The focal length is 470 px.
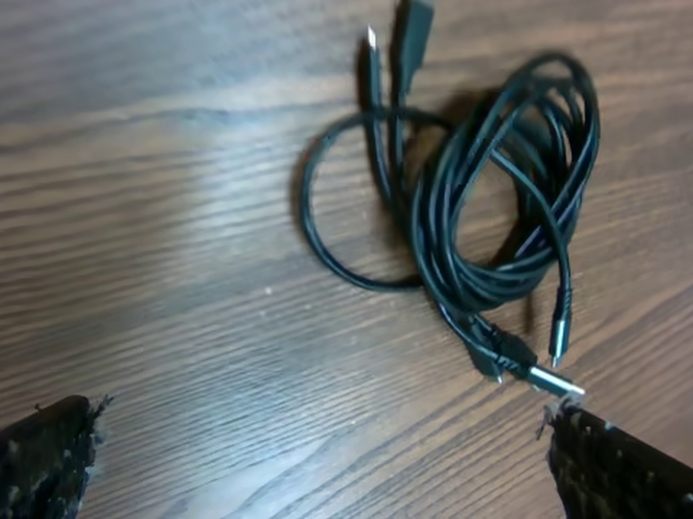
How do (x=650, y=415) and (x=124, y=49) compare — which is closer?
(x=124, y=49)

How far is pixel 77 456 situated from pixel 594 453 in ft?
0.310

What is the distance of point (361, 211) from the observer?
20.9 cm

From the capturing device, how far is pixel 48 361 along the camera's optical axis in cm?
17.3

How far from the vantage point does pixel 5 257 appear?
0.162 metres

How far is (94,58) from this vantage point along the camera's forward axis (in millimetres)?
161

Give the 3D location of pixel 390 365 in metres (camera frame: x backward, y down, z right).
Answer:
(-0.229, 0.052, 0.021)

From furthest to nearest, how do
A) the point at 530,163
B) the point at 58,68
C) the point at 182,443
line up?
the point at 530,163 → the point at 182,443 → the point at 58,68

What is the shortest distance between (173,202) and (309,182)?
5.5 cm

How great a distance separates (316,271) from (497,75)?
12.5 centimetres

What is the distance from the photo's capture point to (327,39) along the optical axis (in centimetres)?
18.9

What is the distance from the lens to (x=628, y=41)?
9.66 inches

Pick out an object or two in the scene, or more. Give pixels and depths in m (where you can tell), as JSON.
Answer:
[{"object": "cables", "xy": [433, 229]}, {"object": "metal plug", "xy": [545, 378], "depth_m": 0.246}]

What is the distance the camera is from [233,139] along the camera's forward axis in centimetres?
18.3

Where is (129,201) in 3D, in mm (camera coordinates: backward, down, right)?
(-174, -22, -82)

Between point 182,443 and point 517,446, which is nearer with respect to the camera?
point 182,443

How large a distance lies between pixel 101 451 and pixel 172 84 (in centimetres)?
14.9

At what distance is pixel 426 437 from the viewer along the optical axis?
24.6cm
